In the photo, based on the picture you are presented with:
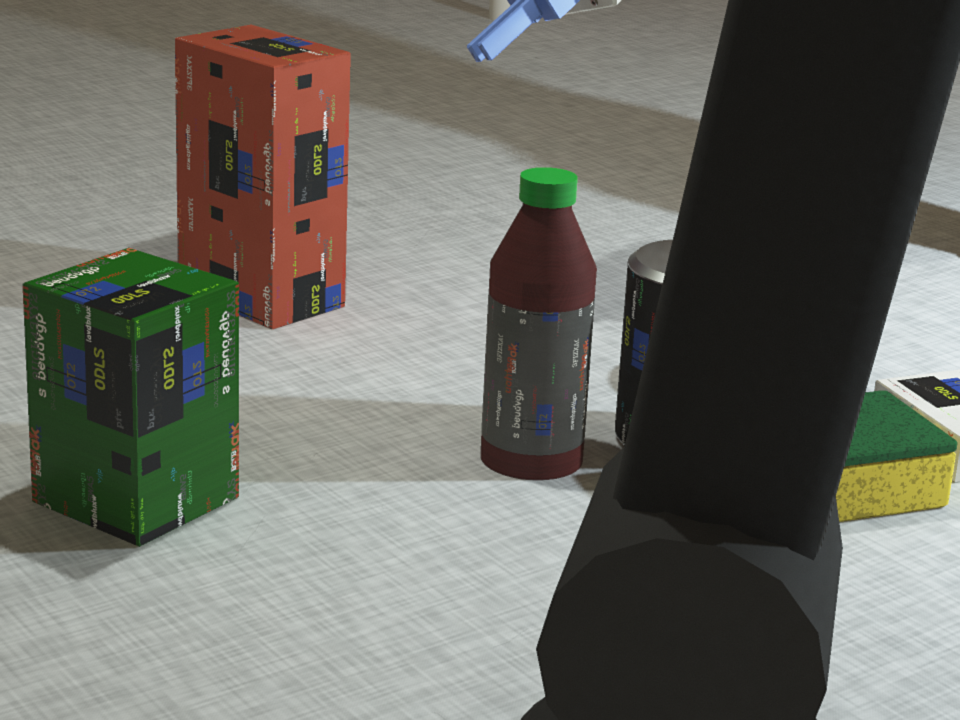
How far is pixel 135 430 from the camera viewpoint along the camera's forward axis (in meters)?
0.947

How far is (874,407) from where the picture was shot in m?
1.077

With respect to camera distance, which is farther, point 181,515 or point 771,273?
point 181,515

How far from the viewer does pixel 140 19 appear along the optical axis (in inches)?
80.10

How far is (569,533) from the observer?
1.006 meters

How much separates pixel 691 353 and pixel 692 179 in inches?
2.33

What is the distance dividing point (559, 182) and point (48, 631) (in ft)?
1.126

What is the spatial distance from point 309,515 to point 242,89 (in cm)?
32.0

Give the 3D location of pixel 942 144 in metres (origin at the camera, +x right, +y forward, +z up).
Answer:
(0.407, 1.729, 0.190)

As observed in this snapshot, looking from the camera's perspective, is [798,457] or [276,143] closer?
[798,457]

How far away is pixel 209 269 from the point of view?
4.186 feet

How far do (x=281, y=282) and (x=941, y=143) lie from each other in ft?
2.421

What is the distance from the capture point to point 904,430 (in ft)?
3.445

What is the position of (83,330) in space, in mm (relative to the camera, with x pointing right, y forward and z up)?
(-191, 948, 14)

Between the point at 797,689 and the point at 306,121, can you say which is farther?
the point at 306,121

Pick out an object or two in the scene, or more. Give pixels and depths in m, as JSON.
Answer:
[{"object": "bottle", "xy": [539, 335], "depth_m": 1.030}]

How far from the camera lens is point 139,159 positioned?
1.577m

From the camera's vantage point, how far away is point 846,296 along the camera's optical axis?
2.133 ft
